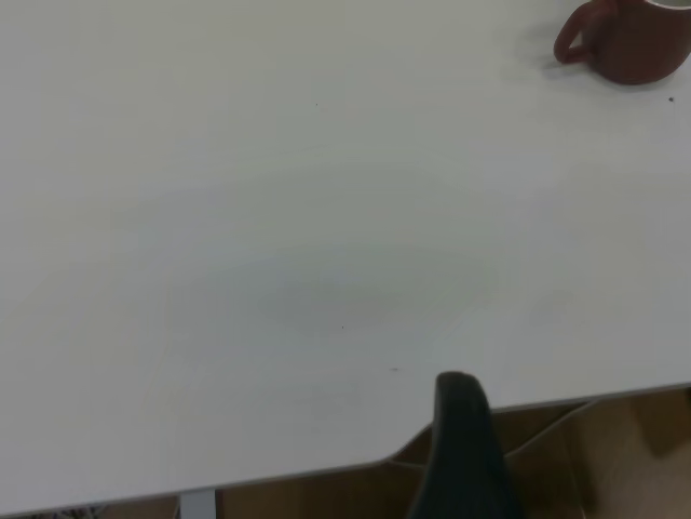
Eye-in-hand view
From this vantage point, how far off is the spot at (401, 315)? roughly 19.2 in
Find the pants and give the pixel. pants not visible
